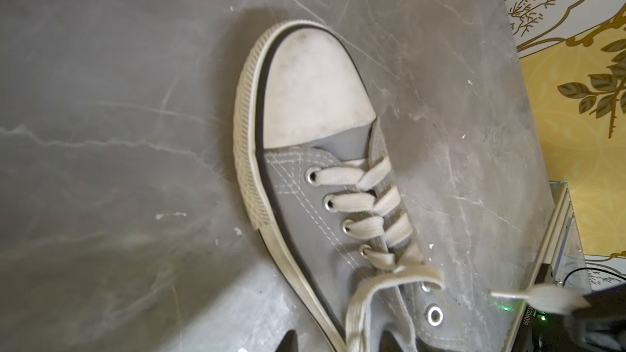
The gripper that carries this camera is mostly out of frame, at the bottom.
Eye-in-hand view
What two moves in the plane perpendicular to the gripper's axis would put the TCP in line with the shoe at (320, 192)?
Left 0.8 centimeters, up 3.9 centimeters.
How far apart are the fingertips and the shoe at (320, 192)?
About 6.4 centimeters.
